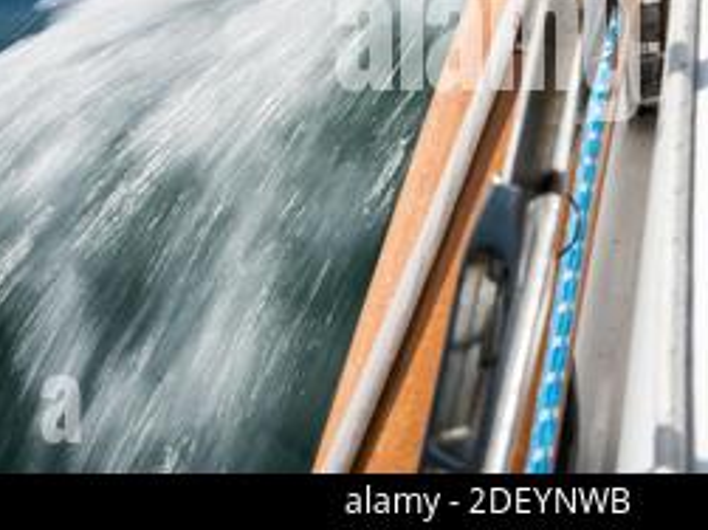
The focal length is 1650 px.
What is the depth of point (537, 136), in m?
0.607
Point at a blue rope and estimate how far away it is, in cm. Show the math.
Pixel: (571, 269)
Opposite edges: (537, 472), (616, 15)
Apparent size = sqrt((616 - 537)**2 + (472 - 15)**2) = 464 px
Physical size ~ 21.5 cm
Distance = focal length * physical size / apparent size = 1650 * 21.5 / 464 = 76.5 cm
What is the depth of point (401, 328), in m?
1.016
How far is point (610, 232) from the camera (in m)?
1.009
